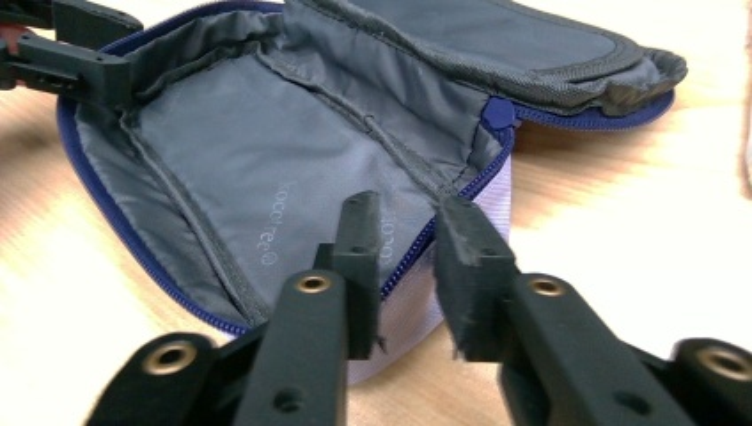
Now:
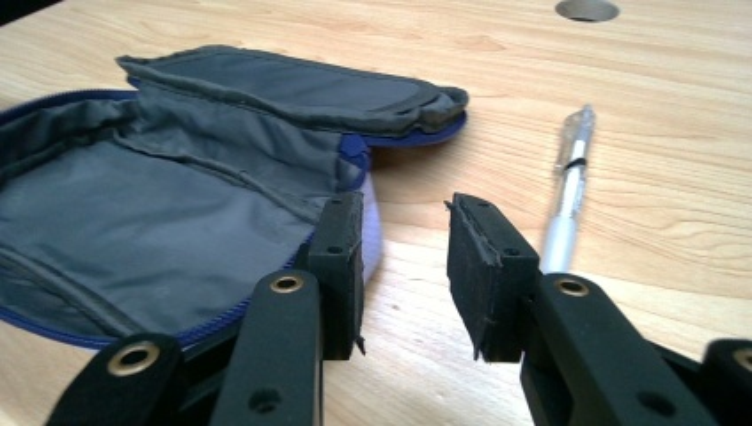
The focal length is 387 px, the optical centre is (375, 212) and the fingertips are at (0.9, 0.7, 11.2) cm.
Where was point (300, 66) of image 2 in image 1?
out of view
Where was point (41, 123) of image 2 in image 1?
[197, 32]
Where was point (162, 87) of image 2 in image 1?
[306, 3]
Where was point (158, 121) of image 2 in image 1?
[298, 41]
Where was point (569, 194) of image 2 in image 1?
out of view
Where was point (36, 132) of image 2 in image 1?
[192, 40]
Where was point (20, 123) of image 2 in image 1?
[180, 31]
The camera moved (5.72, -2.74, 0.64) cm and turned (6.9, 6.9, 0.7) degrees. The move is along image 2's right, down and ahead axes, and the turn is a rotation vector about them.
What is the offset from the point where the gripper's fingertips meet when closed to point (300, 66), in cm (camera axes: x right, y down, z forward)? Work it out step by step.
In image 1: out of view, so can't triangulate
Depth ≈ 26.7 cm
Right of the camera = (x - centre x) * depth / focal length = (300 - 375) * 26.7 / 387 = -5.2 cm
Down from the camera = (y - centre y) * depth / focal length = (66 - 212) * 26.7 / 387 = -10.1 cm
From the fingertips = (right, down, depth) - fingertips = (-5.2, -10.1, 26.7) - (0.9, 0.7, 11.2) = (-6.1, -10.8, 15.5) cm
Would closing now pinch that exact spot? no
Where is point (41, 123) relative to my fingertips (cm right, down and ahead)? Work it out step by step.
In image 1: (197, 32)
Lens distortion: small
Corrected for the turn = (197, 32) rotated by (-6.9, -6.9, -0.7) degrees = (145, 79)
Parallax in x = 145 - 41 = 104 px
Pixels from centre = 145 - 375 = -230 px
Depth = (focal length * move right - pixels from centre * move ahead) / parallax = (387 * 5.72 - (-230) * 0.64) / 104 = (2213.64 - (-147.2)) / 104 = 2360.84 / 104 = 22.7 cm
Right of the camera ≈ -19.8 cm
Down from the camera ≈ -5.3 cm
From the fingertips = (right, down, depth) - fingertips = (-19.8, -5.3, 22.7) - (0.9, 0.7, 11.2) = (-20.7, -6.0, 11.5) cm
Would closing now pinch that exact spot? no
